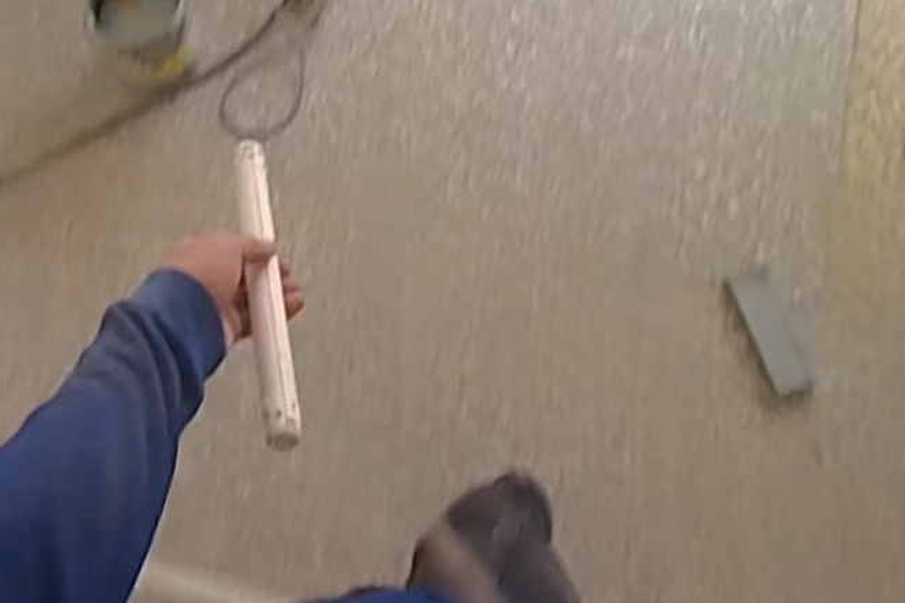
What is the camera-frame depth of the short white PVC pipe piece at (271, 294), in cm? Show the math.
Opposite edges: (243, 140), (287, 449)
Real size across the line of sight ≈ 23.0 cm
Apparent size = √((287 − 243)² + (449 − 140)²) = 312 px
Focal length ≈ 930 px
Depth = focal length × real size / apparent size = 930 × 23.0 / 312 = 68.6 cm
